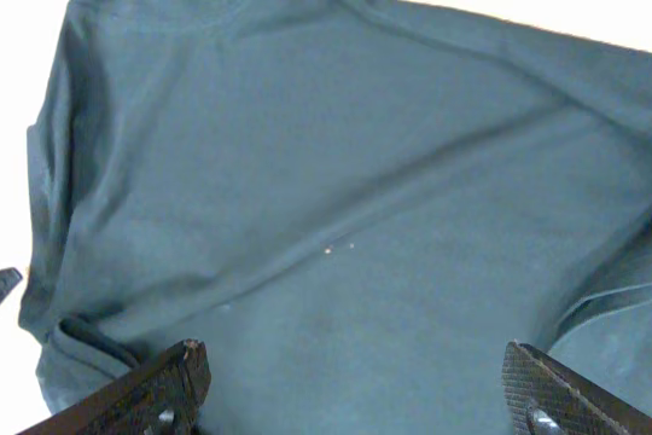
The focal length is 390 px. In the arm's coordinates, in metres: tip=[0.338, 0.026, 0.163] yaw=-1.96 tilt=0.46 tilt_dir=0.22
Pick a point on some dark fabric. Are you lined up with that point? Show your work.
Dark fabric: at (365, 187)
Spot straight below the gripper: (428, 255)
Gap right in the picture ≈ -0.045 m
Gap up in the picture ≈ 0.045 m
Picture right, in the arm's axes = (cos(yaw), sin(yaw)) = (cos(-1.96), sin(-1.96)) = (-0.379, -0.925)
Picture up, in the arm's axes = (-sin(yaw), cos(yaw)) = (0.925, -0.379)
Move = gap right × picture right + gap up × picture up = -0.045 × (-0.379, -0.925) + 0.045 × (0.925, -0.379) = (0.059, 0.025) m
New position = tip + move = (0.338, 0.026) + (0.059, 0.025) = (0.397, 0.051) m
Distance to move = √(0.059² + 0.025²) = 0.064 m
Lined up (within 0.02 m)? 0.064 ≥ 0.02, so no
